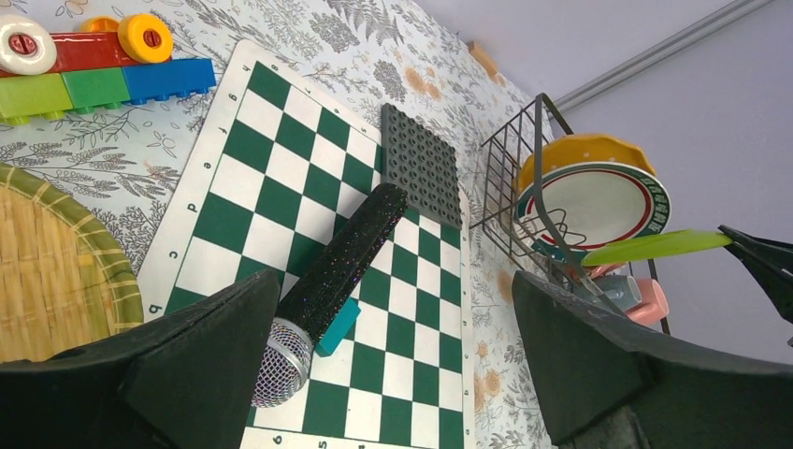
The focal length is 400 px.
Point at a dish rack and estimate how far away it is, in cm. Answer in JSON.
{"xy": [502, 152], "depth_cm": 64.9}
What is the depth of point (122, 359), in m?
0.07
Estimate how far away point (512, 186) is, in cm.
67.0
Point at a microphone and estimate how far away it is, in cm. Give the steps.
Pixel: (312, 303)
Edge pixels: (298, 280), (342, 305)
Span in pixels = sqrt((342 - 298)^2 + (305 - 280)^2) = 51 px
Physical span: about 3.6 cm
Distance from the camera = focal length * physical span / span in pixels = 400 * 3.6 / 51 = 28.2 cm
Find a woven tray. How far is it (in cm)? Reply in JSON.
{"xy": [70, 295], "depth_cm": 20.6}
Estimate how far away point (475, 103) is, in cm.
68.9
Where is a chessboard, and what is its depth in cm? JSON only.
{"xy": [281, 175], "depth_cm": 34.4}
